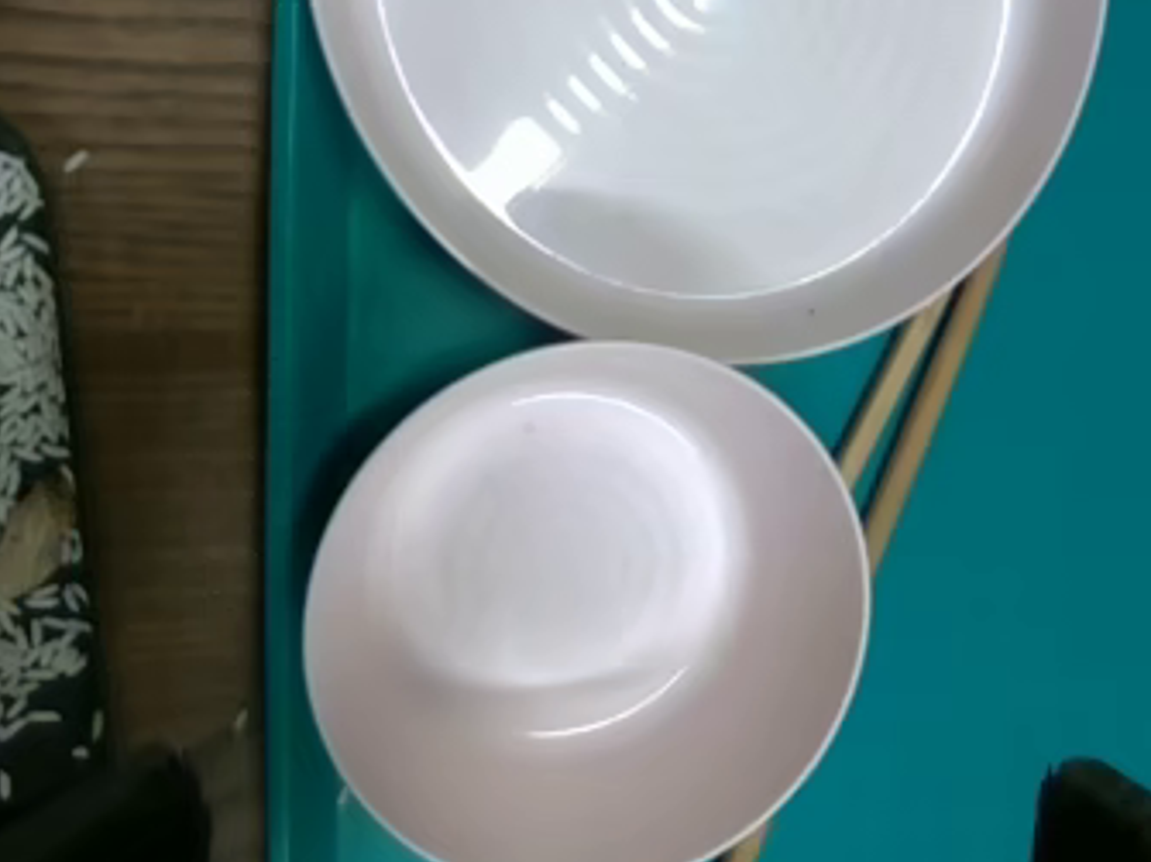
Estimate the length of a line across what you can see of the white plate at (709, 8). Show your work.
Physical size ≈ 17.8 cm
Edges: (334, 73), (1090, 73)
Size in pixels = 1090 - 334 = 756 px
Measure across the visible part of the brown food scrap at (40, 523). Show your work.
Physical size ≈ 2.9 cm
Edges: (8, 598), (60, 478)
Size in pixels = √((60 - 8)² + (598 - 478)²) = 131 px
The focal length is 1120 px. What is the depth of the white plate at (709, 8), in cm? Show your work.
Depth = focal length × physical size / size in pixels = 1120 × 17.8 / 756 = 26.4 cm
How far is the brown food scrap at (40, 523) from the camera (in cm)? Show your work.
Depth = focal length × physical size / size in pixels = 1120 × 2.9 / 131 = 24.8 cm
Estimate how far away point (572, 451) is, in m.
0.27
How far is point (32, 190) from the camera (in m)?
0.23
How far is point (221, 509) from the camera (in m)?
0.26
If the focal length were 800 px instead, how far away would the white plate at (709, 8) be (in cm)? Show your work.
Depth = focal length × physical size / size in pixels = 800 × 17.8 / 756 = 18.8 cm
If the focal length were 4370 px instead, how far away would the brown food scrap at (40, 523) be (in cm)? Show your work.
Depth = focal length × physical size / size in pixels = 4370 × 2.9 / 131 = 96.7 cm
